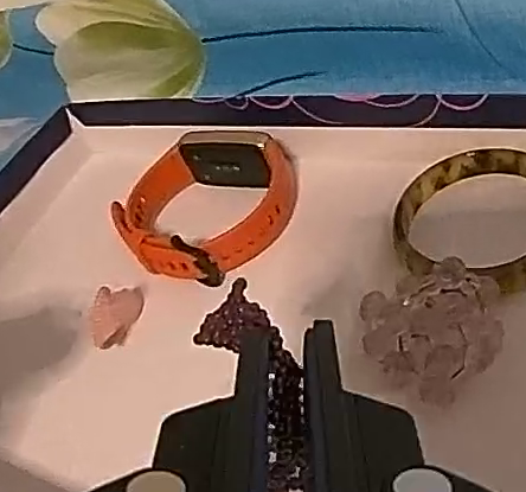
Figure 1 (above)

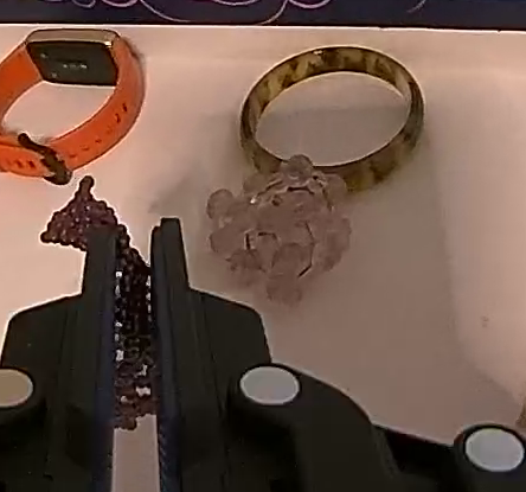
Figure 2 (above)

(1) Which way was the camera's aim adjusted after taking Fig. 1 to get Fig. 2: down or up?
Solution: down
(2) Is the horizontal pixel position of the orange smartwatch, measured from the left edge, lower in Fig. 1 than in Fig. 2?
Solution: no
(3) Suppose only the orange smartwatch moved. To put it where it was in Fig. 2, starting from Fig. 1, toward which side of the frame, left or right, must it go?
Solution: left
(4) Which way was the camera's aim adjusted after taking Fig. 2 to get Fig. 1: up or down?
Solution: up
